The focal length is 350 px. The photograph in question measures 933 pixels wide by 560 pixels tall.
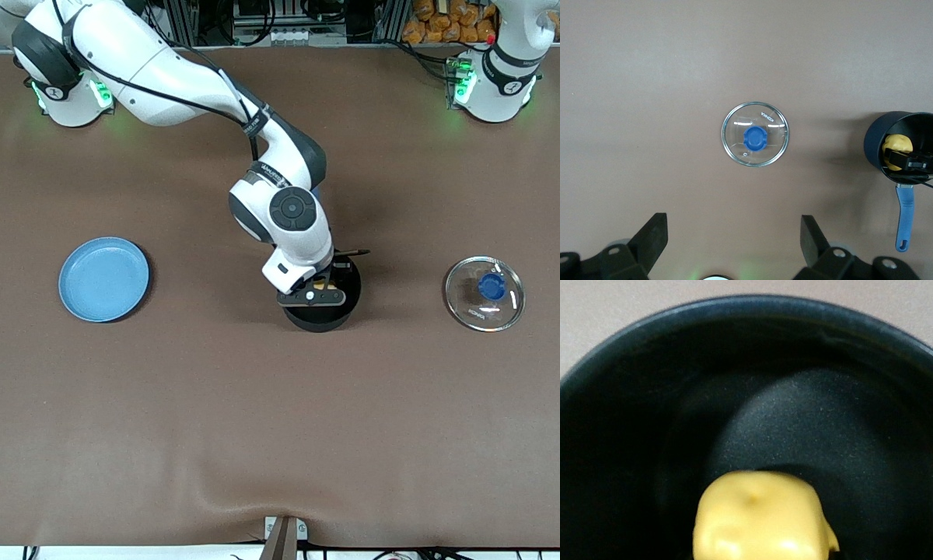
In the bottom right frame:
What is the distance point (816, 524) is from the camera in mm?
140

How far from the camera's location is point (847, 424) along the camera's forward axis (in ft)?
0.546

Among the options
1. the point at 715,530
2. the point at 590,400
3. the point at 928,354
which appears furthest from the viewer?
the point at 715,530

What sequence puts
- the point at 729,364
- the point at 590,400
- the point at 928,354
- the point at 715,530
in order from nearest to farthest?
the point at 928,354
the point at 590,400
the point at 715,530
the point at 729,364

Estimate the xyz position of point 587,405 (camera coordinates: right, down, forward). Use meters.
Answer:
(-0.052, -0.005, 0.121)

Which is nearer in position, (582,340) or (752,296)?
(752,296)

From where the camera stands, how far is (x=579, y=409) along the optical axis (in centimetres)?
11.9

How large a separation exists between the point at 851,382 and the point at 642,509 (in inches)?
4.77

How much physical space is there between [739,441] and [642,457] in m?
0.048

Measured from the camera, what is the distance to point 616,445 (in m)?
0.151

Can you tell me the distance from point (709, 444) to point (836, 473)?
0.223 ft

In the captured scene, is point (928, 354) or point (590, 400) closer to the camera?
point (928, 354)

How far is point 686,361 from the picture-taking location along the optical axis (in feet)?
0.437

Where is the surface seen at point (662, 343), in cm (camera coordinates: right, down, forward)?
(-2.4, -2.2, 10.5)

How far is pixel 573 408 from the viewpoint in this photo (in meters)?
0.117

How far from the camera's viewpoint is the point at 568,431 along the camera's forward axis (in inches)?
4.84

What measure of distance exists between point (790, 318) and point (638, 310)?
132 millimetres

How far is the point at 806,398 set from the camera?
0.171m

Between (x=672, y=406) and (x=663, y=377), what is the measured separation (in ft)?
0.112

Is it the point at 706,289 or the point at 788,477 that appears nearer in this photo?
the point at 788,477

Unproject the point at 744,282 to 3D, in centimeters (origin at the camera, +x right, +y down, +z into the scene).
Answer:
(0.0, -6.8, 17.7)

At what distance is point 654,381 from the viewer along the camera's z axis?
5.45 inches

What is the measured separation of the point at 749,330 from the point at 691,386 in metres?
0.069
